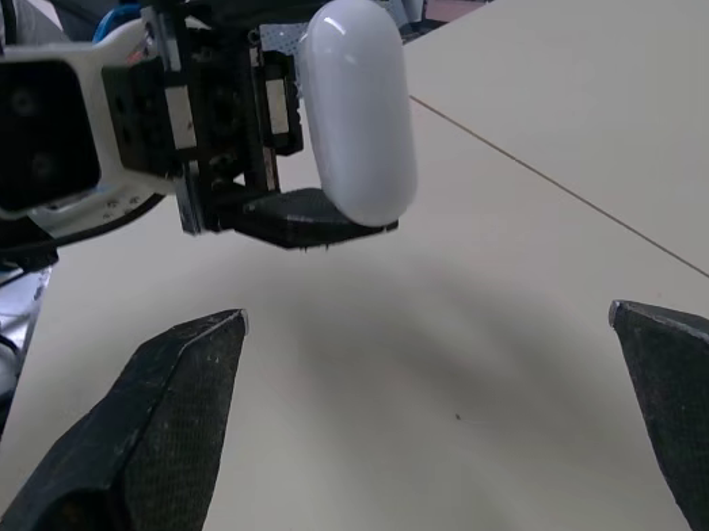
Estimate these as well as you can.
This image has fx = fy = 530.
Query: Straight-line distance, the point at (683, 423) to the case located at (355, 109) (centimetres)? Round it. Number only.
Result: 8
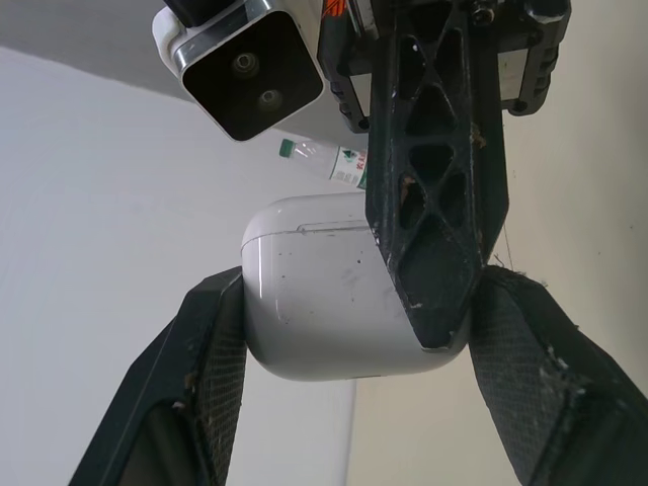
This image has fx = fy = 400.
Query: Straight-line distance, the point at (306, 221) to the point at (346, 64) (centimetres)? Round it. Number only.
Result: 5
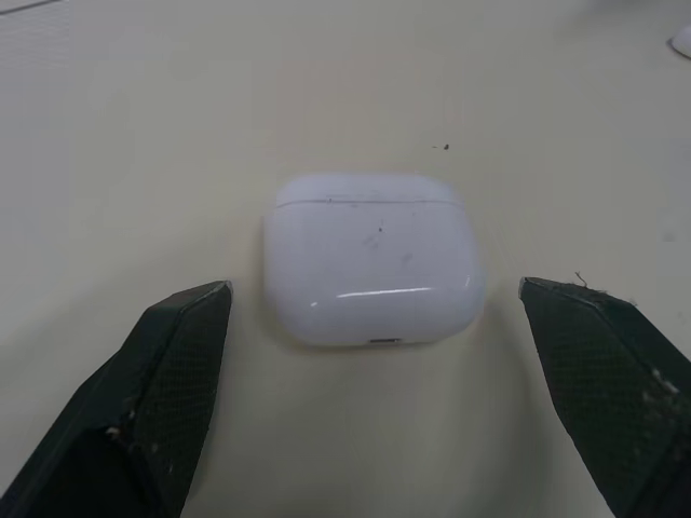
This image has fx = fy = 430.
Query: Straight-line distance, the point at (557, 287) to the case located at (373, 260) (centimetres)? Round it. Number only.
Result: 4
